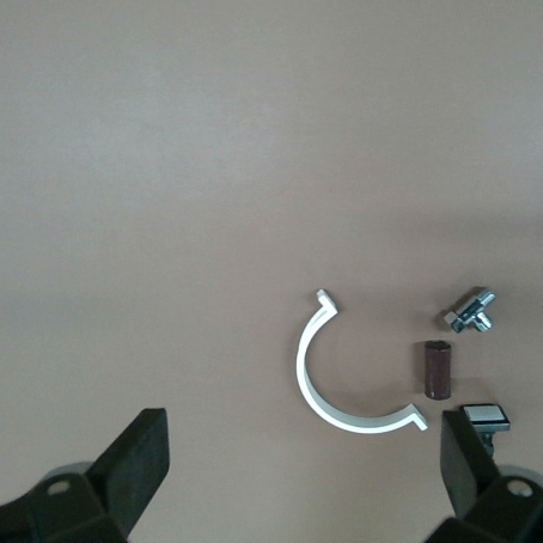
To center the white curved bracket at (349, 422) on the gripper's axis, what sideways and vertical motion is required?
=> right: 2.8 cm, then down: 15.6 cm
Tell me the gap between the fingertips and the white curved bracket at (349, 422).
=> approx 39.1 cm
